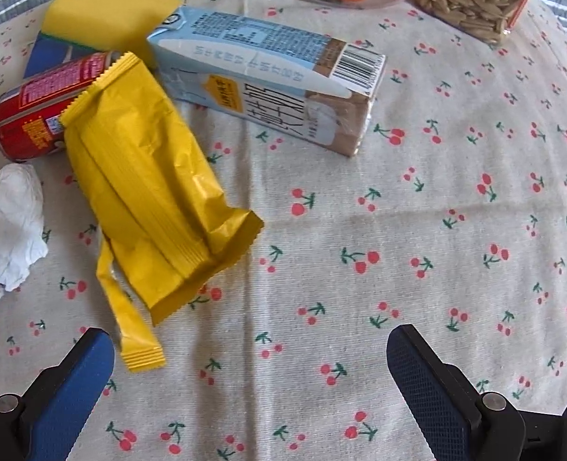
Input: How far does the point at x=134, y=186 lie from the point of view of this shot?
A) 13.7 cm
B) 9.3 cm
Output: A)
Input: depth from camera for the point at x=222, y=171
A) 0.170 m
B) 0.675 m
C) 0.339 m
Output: A)
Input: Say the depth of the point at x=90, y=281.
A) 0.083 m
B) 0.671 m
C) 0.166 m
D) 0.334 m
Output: C)
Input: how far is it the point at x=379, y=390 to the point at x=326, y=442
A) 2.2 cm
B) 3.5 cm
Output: B)
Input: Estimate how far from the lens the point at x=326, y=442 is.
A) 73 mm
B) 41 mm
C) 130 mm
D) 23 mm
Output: C)
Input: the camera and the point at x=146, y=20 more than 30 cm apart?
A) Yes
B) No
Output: B)
